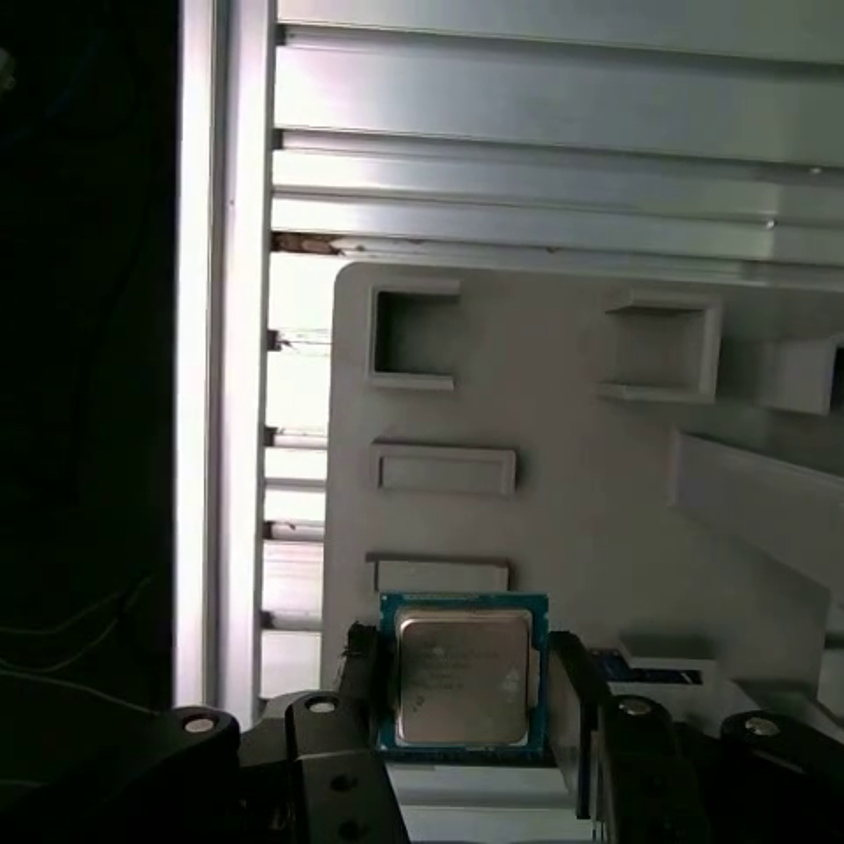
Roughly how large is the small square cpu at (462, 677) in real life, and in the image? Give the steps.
True size: about 3.4 cm
Edge pixels: (462, 750), (464, 597)
Size in pixels = sqrt((464 - 462)^2 + (750 - 597)^2) = 153 px
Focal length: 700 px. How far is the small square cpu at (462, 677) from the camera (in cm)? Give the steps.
Depth = focal length * true size / size in pixels = 700 * 3.4 / 153 = 15.6 cm
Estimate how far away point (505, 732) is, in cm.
15.6
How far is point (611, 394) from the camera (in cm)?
27.0
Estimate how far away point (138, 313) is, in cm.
110.3
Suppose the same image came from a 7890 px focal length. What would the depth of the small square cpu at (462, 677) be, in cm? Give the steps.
Depth = focal length * true size / size in pixels = 7890 * 3.4 / 153 = 175.3 cm
